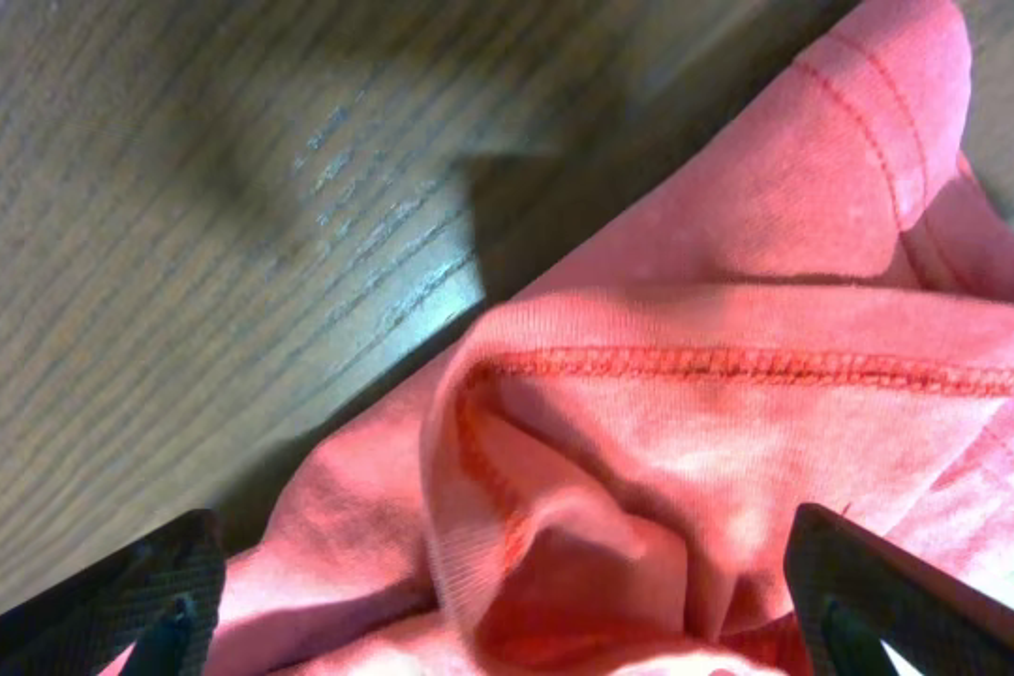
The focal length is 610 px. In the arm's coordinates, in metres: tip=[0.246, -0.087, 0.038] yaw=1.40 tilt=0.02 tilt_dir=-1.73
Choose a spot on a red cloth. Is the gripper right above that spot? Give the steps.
Red cloth: pixel (782, 348)
Where the gripper would land: (503, 442)
Offset right in the image ≈ 0.053 m
Offset up in the image ≈ 0.020 m
Image right, in the arm's axes = (cos(yaw), sin(yaw)) = (cos(1.40), sin(1.40)) = (0.170, 0.985)
Image up, in the arm's axes = (-sin(yaw), cos(yaw)) = (-0.985, 0.170)
Move = offset right × image right + offset up × image up = 0.053 × (0.170, 0.985) + 0.020 × (-0.985, 0.170) = (-0.011, 0.056) m
Target = tip + move = (0.246, -0.087) + (-0.011, 0.056) = (0.235, -0.031) m
Distance to move = √((-0.011)² + 0.056²) = 0.057 m
Lined up (within 0.02 m)? 0.057 ≥ 0.02, so no
